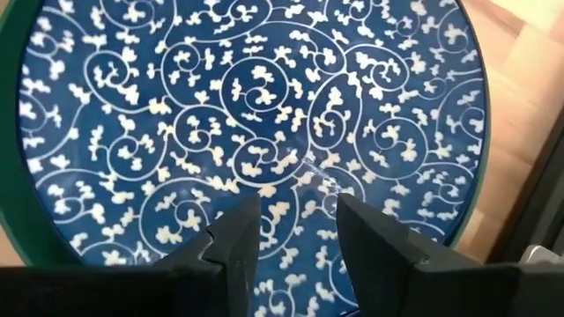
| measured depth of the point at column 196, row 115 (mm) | 140 |
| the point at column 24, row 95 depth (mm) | 127 |
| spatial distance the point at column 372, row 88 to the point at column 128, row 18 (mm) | 127 |
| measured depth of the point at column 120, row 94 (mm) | 137 |
